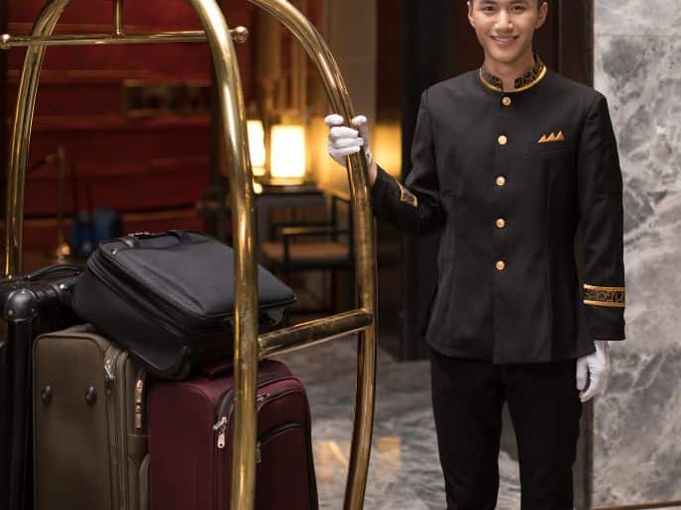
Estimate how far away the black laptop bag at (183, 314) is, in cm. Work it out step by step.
Edges: (94, 250), (231, 356)
Real size ≈ 30.7 cm
Size in pixels = √((231 − 94)² + (356 − 250)²) = 173 px
Focal length ≈ 1250 px
Distance = focal length × real size ÷ size in pixels = 1250 × 30.7 ÷ 173 = 221.8 cm
